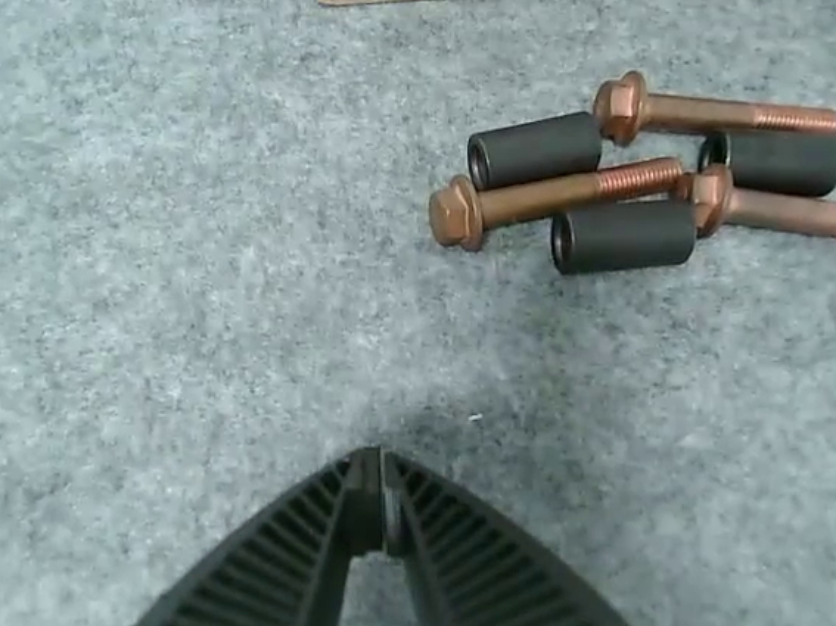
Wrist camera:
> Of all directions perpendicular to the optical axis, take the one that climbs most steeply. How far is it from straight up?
64 degrees
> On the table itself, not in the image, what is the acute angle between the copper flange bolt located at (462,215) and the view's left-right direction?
22 degrees
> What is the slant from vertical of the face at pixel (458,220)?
54 degrees
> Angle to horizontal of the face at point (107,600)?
0 degrees
